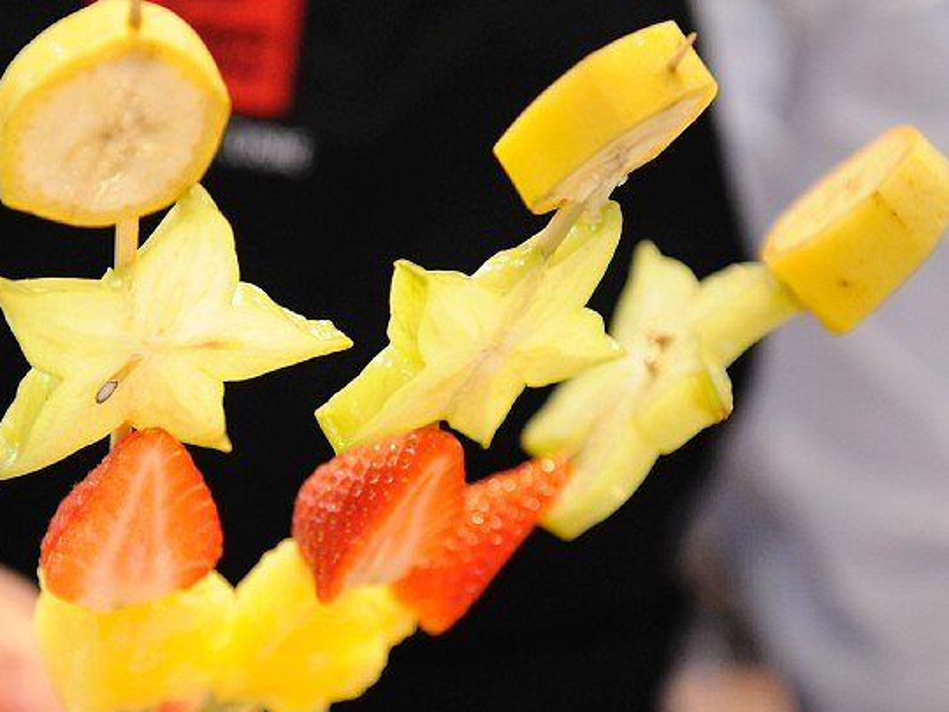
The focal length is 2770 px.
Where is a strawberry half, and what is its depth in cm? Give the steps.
Position in the image: (132, 528)
Endpoints: (55, 595), (197, 472)
Span in pixels = sqrt((197 - 55)**2 + (595 - 472)**2) = 188 px
True span ~ 3.1 cm
Depth = focal length * true span / span in pixels = 2770 * 3.1 / 188 = 45.7 cm
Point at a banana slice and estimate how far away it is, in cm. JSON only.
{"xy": [108, 116], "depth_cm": 40.5}
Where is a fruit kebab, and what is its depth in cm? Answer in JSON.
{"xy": [127, 345], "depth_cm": 43.3}
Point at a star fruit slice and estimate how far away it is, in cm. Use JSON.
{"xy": [144, 341], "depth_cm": 43.5}
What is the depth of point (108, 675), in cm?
49.1
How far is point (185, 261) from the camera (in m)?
0.433
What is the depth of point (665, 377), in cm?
47.8
